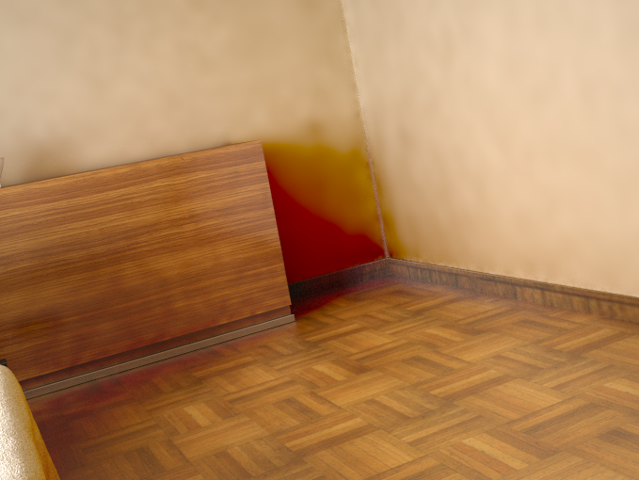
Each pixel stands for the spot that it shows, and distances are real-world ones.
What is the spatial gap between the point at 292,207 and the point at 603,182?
190 centimetres

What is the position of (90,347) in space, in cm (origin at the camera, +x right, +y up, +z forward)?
(-100, -46, 372)

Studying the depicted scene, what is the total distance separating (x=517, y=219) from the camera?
3611mm

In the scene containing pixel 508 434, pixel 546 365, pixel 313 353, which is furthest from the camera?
pixel 313 353

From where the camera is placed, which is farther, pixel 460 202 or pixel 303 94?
pixel 303 94

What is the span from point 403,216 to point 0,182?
80.6 inches

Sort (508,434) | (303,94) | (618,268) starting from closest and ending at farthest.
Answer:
(508,434) → (618,268) → (303,94)

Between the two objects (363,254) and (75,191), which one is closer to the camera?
(75,191)

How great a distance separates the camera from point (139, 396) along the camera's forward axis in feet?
11.1

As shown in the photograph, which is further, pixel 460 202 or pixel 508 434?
pixel 460 202

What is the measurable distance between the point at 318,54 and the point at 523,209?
5.26ft

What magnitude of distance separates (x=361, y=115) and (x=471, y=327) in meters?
1.66

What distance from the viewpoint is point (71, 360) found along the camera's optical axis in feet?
12.1

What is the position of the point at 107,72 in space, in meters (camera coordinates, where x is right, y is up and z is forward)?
(-1.05, 0.83, 4.09)

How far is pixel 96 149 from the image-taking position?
13.4 feet

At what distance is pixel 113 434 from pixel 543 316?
1.71 meters

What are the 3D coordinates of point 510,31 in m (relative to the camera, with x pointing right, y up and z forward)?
(0.79, 0.85, 3.34)

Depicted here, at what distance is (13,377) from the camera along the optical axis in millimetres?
2007

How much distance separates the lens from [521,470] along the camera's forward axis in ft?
7.02

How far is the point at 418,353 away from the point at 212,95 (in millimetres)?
1858

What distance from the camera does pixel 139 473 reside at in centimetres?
259

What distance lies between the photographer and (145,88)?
4.17 metres

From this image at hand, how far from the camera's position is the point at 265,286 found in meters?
4.03
